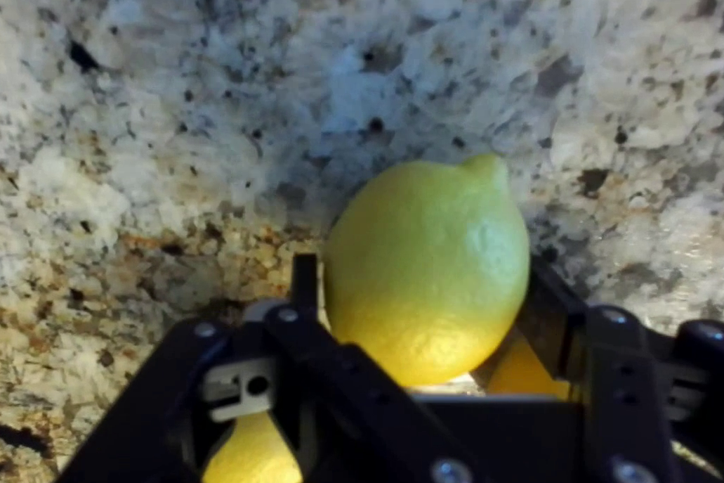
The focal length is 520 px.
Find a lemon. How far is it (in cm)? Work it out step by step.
Location: (428, 242)
Edge pixels: (415, 162), (438, 383)
Span in pixels = sqrt((438 - 415)^2 + (383 - 162)^2) = 222 px
True span ≈ 6.1 cm
Distance from the camera = focal length * true span / span in pixels = 520 * 6.1 / 222 = 14.3 cm
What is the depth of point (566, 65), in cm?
15.4
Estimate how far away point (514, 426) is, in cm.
9.0
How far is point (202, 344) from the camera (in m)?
0.109
